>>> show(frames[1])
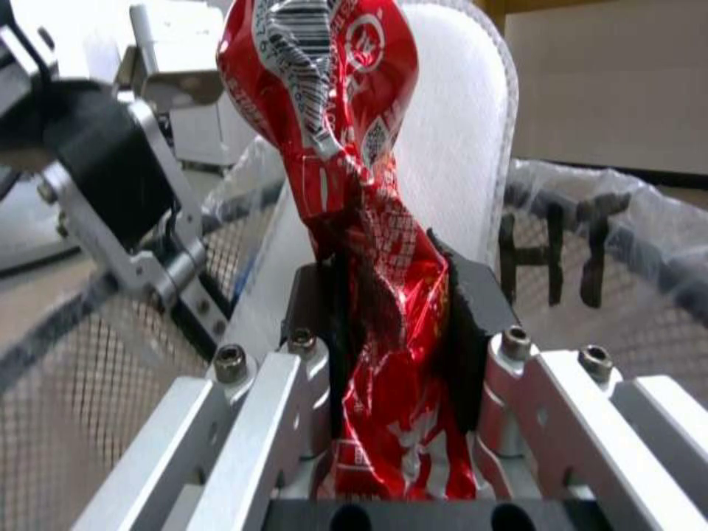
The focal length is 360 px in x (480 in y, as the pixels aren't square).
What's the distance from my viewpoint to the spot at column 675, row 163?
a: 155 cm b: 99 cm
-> a
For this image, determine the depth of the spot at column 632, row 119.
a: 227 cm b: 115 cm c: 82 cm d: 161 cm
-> d
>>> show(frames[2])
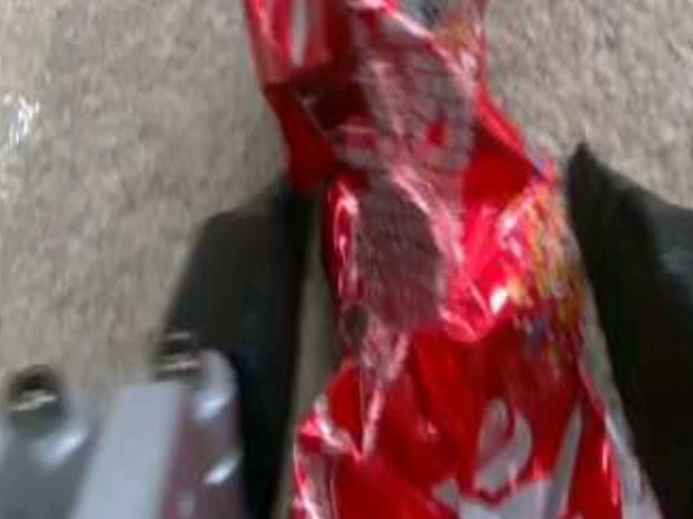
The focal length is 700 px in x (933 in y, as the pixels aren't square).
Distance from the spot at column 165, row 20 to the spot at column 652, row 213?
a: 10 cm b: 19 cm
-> a
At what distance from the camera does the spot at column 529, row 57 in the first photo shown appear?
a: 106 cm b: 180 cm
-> b
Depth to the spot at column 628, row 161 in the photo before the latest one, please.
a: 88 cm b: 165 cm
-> b
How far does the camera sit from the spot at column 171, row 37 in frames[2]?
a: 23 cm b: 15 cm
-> b
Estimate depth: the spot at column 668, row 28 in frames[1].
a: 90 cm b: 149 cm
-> b
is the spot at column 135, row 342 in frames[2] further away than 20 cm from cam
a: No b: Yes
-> a
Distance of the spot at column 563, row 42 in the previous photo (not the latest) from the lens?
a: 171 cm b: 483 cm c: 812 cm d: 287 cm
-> a
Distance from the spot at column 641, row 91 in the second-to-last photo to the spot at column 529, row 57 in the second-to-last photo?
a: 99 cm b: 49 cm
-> b
